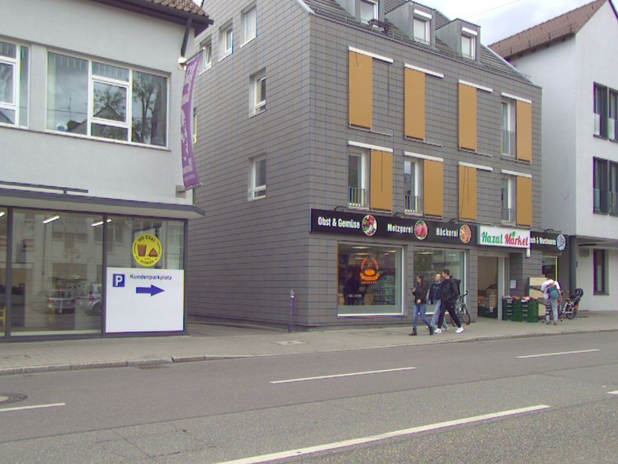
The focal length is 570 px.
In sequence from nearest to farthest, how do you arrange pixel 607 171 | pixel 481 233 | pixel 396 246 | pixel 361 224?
pixel 361 224
pixel 396 246
pixel 481 233
pixel 607 171

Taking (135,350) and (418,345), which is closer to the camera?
(135,350)

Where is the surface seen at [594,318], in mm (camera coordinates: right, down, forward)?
(10203, 3071, 22002)

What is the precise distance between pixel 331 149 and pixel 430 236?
5.28 meters

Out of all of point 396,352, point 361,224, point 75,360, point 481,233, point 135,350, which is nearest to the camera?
point 75,360

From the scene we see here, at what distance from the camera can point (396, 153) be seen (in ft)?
63.2

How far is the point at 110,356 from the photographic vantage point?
9.67 m

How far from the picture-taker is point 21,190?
10950 millimetres

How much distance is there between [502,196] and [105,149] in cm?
1578

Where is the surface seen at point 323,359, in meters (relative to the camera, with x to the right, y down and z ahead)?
(0.25, 2.24, 10.43)

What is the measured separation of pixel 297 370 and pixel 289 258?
27.4 ft

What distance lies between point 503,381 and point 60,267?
13.2 metres

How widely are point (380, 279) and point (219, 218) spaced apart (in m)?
6.14

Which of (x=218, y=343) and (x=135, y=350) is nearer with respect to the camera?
(x=135, y=350)

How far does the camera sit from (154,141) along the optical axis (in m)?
14.4

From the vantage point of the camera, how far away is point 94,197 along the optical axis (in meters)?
11.9

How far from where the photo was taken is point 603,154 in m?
27.7

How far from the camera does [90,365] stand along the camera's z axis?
8.98m

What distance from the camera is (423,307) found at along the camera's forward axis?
16.4 m

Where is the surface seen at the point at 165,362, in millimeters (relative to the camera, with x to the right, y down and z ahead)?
(-2610, 2272, 9952)

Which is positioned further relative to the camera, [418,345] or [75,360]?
[418,345]

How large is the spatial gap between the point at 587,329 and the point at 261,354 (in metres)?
11.8

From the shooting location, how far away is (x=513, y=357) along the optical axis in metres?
10.9
